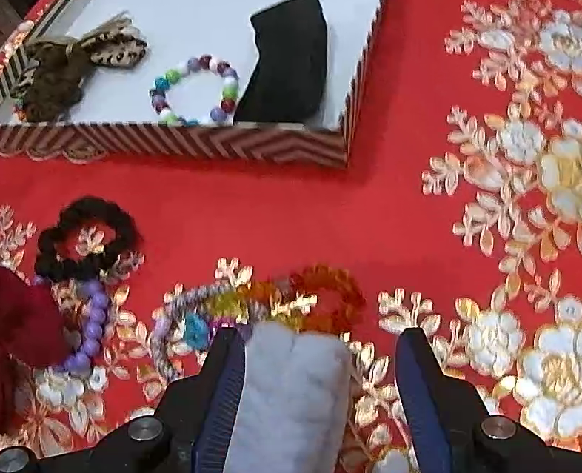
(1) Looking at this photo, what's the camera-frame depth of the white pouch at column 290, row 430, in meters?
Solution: Somewhere near 0.160 meters.
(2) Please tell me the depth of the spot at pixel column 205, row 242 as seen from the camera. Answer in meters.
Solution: Close to 0.249 meters.
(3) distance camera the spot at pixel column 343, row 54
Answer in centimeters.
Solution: 28.1 centimeters from the camera.
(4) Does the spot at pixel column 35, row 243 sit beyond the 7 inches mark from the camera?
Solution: yes
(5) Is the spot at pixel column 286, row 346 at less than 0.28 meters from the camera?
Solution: yes
